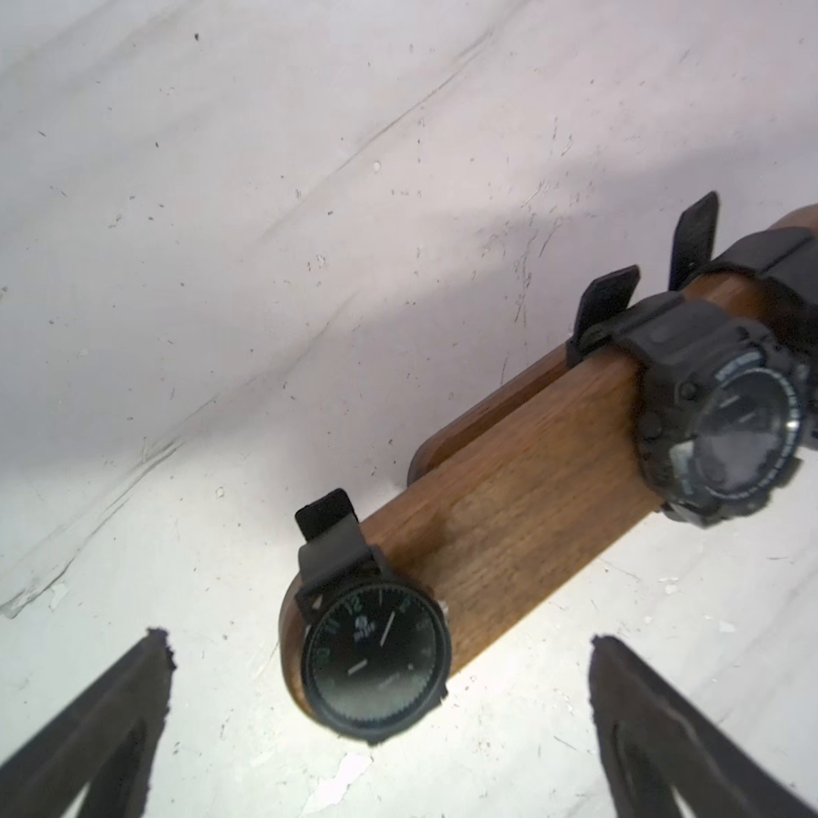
### If a printed copy of the photo were rotated by 180 degrees once, where would the black sport watch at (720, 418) be, right or left?
left

### If the black sport watch switched sides relative to the gripper, would it end up on the camera's right?
no

